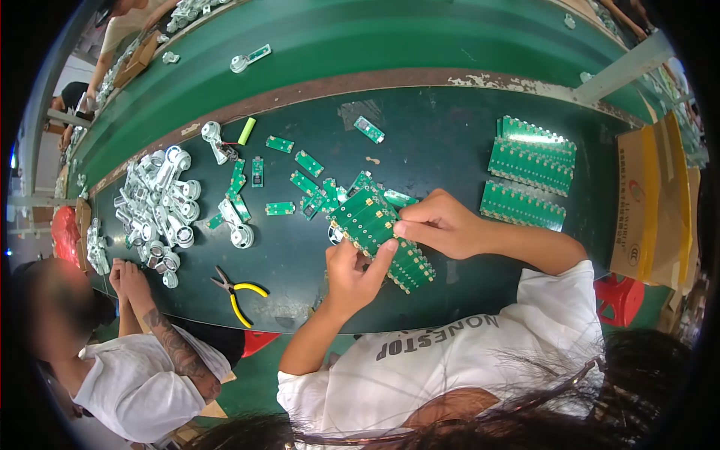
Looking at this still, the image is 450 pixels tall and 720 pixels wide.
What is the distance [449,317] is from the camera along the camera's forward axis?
1.114 ft

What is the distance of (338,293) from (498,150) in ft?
0.989

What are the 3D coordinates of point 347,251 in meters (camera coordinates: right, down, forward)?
(-0.015, 0.031, 0.231)

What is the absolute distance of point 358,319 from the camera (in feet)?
1.151

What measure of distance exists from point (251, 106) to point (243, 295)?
348mm

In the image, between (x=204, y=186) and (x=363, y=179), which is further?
(x=204, y=186)

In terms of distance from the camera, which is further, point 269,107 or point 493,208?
point 269,107

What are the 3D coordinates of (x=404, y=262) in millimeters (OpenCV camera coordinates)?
(52, 51, 277)

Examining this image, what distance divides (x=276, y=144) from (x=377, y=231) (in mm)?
236

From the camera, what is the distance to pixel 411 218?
0.230 meters

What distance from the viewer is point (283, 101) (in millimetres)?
350

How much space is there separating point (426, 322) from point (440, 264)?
0.335ft

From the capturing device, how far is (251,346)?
0.691 metres

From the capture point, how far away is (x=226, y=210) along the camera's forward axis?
358mm

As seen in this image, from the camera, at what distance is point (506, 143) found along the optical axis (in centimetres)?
29.1

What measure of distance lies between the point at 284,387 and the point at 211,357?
1.259 ft

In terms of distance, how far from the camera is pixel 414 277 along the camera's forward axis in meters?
0.300

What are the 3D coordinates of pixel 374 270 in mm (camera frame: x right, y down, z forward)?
(13, 53, 242)

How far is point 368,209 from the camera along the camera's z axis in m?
0.216

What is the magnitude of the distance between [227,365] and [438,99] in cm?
85.9
